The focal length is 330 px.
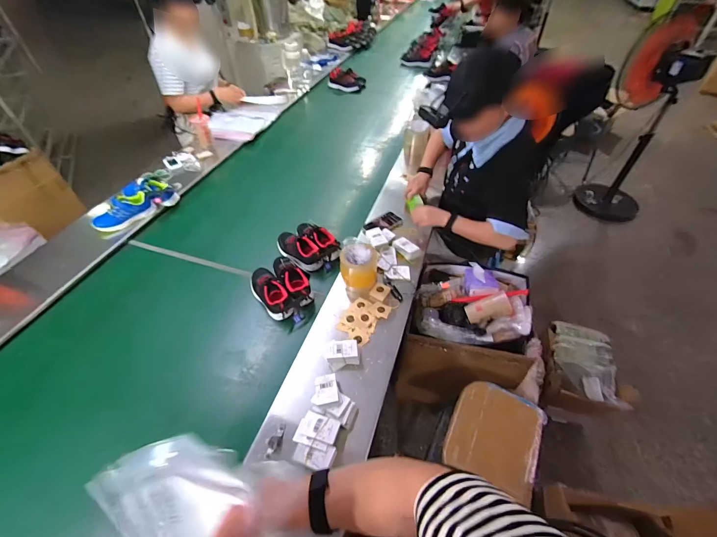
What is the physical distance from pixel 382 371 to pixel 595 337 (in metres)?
1.095

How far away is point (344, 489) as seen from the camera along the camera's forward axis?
1.236 feet

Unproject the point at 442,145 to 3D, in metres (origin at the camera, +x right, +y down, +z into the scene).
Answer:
(0.319, -0.471, 1.245)

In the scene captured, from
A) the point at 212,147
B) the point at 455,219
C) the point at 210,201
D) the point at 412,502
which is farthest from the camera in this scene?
the point at 212,147

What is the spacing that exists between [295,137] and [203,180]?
59.3 cm

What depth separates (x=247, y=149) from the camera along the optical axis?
164.0 centimetres

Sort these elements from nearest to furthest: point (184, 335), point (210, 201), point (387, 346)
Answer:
point (387, 346)
point (184, 335)
point (210, 201)

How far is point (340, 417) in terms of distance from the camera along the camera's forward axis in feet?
2.344

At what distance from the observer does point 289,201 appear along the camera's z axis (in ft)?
4.727

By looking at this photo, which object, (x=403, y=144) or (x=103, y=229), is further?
(x=403, y=144)

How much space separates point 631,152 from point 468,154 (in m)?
1.667

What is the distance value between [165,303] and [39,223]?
5.089 feet

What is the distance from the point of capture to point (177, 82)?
1.574 meters

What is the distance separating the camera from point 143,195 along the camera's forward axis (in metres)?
1.170

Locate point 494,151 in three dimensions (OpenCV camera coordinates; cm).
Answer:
(41.0, -35.4, 98.2)

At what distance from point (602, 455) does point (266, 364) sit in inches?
48.91

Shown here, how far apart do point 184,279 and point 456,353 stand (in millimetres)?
922

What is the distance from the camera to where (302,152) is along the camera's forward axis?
5.495 ft

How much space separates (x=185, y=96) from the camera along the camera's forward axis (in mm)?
1636

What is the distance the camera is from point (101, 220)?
110.6 centimetres

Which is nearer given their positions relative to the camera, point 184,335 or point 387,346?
point 387,346

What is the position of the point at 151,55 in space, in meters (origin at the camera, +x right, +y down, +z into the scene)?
(-0.929, -0.958, 1.461)

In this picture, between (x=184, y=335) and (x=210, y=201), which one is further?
(x=210, y=201)
